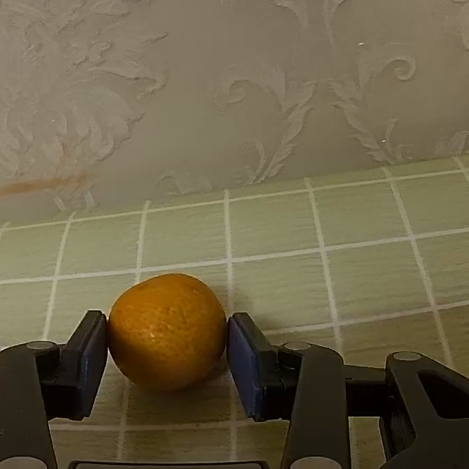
Query: Would the orange at column 167, row 326 go between two walls 3 in apart?
Result: yep
